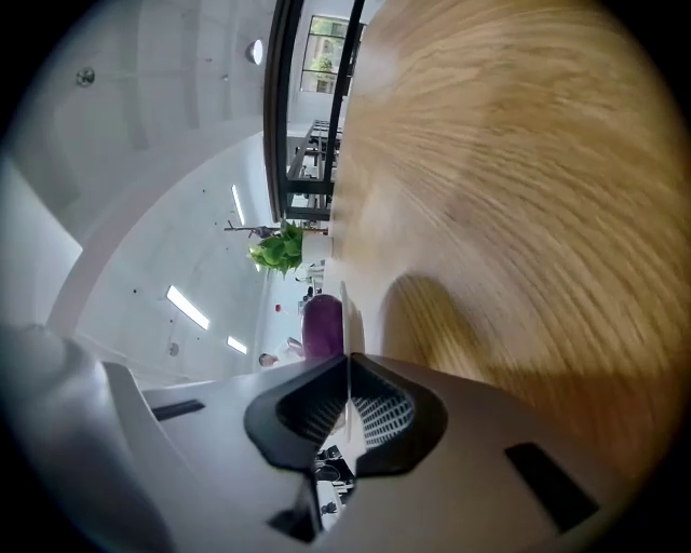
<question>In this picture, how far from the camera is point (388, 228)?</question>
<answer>15.2 centimeters</answer>
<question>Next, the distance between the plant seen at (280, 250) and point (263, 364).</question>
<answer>266.8 centimeters</answer>
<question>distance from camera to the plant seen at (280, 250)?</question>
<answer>44.8 centimeters</answer>
